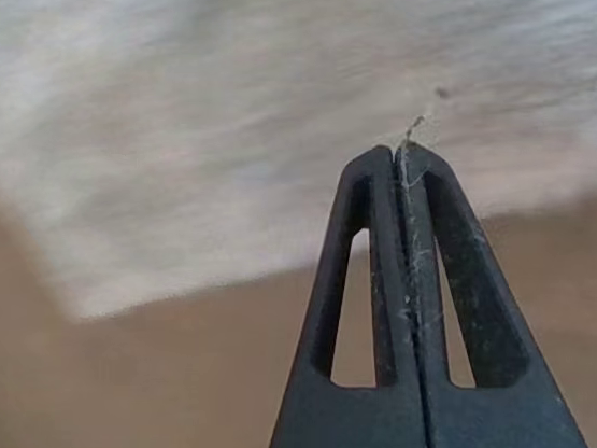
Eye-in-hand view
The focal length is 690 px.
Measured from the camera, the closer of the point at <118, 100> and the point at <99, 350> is the point at <118, 100>.
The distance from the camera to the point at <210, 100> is 21 centimeters.
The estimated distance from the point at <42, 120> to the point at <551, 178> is 18 centimeters.
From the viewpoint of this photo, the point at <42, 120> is 26 centimeters away.
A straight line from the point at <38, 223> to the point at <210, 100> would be 13 centimeters long.
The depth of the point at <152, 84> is 21 centimeters.
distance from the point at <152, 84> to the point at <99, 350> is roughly 17 centimeters
